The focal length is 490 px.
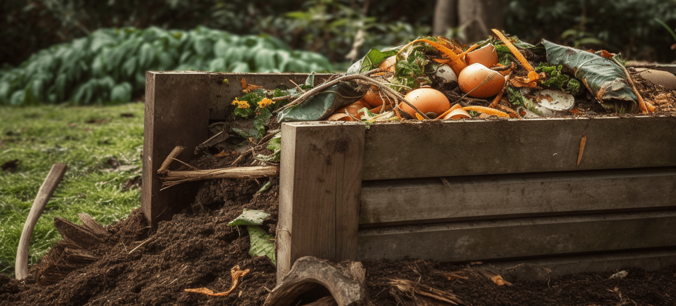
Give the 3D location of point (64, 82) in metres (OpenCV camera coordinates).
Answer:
(-4.09, -1.05, 7.40)

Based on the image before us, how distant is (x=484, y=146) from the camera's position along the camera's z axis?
69.2 inches

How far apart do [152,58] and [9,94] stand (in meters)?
2.19

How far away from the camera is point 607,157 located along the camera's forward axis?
1.90 metres

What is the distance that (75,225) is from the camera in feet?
7.33

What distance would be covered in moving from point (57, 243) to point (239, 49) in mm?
5064

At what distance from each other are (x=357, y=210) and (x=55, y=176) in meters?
1.70

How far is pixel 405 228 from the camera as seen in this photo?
5.78 feet

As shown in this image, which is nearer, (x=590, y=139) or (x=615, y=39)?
(x=590, y=139)

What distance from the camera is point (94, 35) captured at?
8094 millimetres

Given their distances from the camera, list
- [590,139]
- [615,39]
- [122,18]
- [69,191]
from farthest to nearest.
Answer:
[122,18]
[615,39]
[69,191]
[590,139]

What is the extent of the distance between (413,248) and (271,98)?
0.99 metres

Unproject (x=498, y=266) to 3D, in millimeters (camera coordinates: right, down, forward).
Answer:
(613, 433, 1883)

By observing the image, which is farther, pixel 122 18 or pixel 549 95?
pixel 122 18

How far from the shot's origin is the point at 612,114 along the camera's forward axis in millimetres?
1943

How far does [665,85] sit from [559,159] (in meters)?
1.19

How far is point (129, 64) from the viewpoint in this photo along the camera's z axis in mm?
7316

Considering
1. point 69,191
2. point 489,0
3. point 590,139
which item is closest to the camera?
point 590,139

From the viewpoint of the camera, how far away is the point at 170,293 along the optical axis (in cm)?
174

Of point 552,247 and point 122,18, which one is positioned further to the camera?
point 122,18

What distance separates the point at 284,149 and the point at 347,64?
6.36 metres

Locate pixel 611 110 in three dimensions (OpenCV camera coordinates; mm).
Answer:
(1151, -179, 2080)

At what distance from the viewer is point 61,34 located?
9922 mm
